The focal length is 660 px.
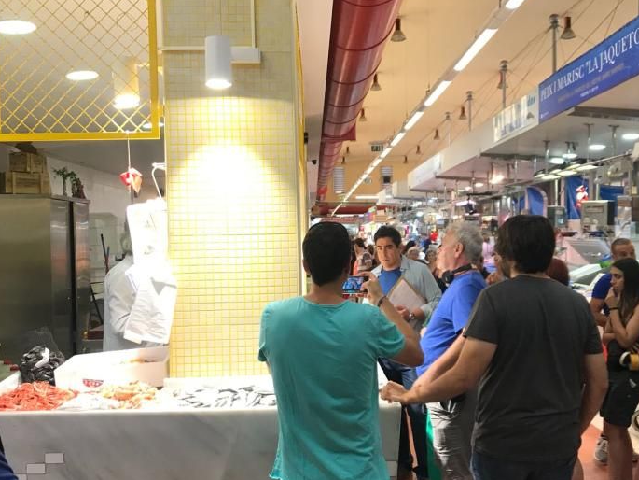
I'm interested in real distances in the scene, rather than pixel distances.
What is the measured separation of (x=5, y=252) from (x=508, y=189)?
24.5 ft

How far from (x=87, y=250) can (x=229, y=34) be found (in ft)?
20.7

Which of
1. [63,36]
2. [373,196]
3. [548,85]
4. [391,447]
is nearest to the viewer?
[391,447]

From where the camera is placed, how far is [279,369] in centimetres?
207

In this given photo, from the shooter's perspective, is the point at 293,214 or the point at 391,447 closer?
the point at 391,447

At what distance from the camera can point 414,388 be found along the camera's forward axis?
8.48ft

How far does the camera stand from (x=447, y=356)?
2.68 m

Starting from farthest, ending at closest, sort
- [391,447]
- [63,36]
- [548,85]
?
[548,85]
[63,36]
[391,447]

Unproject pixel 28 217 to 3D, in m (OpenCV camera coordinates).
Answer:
(-3.21, -0.25, 7.50)

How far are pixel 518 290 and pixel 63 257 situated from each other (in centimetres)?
684

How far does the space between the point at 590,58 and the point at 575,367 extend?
4.42m

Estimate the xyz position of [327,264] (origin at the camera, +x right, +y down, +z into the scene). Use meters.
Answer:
(0.03, 0.08, 2.07)

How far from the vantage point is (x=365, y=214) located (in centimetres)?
3076

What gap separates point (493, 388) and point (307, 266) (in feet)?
2.81

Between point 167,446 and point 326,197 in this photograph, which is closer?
point 167,446

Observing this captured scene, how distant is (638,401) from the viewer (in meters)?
3.83

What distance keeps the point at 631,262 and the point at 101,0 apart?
11.8 ft

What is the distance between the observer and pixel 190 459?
2.78 meters

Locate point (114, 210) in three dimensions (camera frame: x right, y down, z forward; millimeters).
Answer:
(-3627, -516, 11957)

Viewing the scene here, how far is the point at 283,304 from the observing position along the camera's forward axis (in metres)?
2.12

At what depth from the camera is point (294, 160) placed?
11.4 feet

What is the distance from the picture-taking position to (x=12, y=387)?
11.2 ft

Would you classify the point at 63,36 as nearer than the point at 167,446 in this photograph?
No
